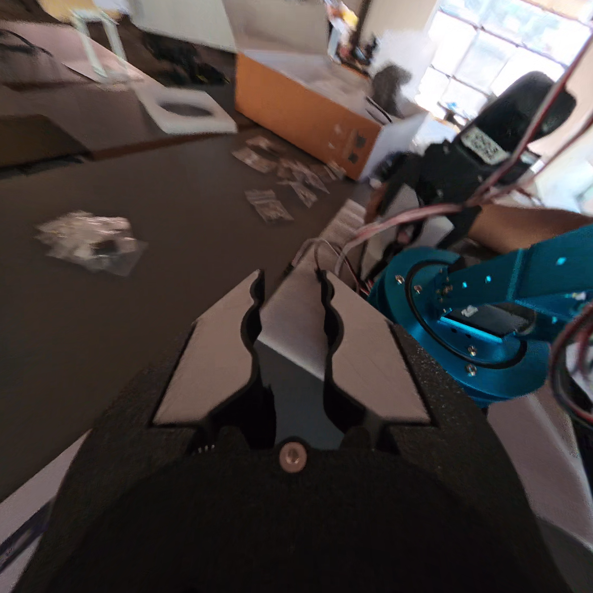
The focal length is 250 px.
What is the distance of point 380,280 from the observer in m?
0.19

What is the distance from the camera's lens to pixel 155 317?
0.20 m

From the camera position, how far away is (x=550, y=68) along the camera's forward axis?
395.4 cm

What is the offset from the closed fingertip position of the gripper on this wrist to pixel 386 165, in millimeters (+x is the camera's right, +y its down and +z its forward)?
(183, -251, 352)

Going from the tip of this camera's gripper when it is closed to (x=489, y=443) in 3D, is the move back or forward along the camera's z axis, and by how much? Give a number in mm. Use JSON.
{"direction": "back", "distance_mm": 95}

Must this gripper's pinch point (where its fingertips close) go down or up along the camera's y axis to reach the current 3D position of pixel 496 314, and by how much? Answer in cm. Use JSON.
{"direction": "down", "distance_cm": 2.6}

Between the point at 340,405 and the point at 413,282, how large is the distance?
139 millimetres

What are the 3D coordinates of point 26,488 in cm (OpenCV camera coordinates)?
(-13.8, 9.8, 12.8)

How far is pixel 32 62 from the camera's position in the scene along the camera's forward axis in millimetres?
915

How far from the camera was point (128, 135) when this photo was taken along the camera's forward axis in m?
0.34

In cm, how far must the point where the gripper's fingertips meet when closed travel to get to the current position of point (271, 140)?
41.3

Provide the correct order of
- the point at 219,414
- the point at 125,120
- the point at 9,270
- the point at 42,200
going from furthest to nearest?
the point at 125,120 → the point at 42,200 → the point at 9,270 → the point at 219,414

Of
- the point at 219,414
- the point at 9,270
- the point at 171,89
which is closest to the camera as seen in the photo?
the point at 219,414

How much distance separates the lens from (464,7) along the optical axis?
13.463 feet

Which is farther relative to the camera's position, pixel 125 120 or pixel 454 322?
pixel 125 120

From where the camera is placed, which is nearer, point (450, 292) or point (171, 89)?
point (450, 292)

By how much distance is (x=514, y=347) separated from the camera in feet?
0.55

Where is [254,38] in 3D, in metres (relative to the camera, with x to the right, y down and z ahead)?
(-0.117, -0.726, 0.700)

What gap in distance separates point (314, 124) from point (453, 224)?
1.010 ft

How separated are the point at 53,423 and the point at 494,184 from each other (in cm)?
40.4

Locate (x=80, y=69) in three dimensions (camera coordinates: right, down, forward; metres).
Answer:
(-0.853, -0.897, 0.984)

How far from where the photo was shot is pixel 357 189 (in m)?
0.43

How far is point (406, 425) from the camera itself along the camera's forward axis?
6.2cm

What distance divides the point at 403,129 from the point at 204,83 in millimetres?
2994

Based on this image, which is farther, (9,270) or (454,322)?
(9,270)

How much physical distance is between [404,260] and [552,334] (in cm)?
9.5

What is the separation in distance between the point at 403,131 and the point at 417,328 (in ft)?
1.51
